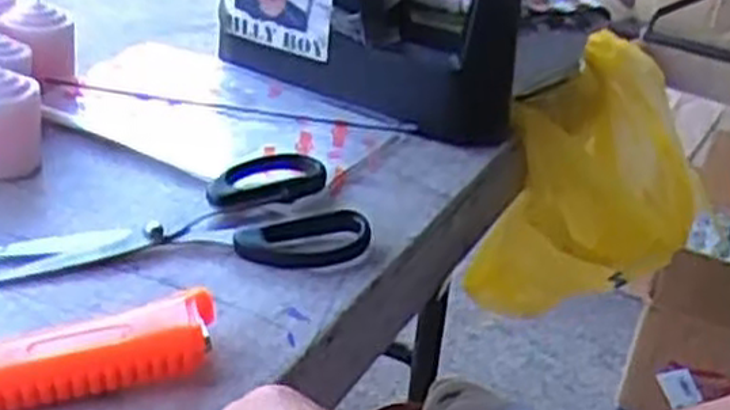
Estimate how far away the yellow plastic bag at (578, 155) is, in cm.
67.1
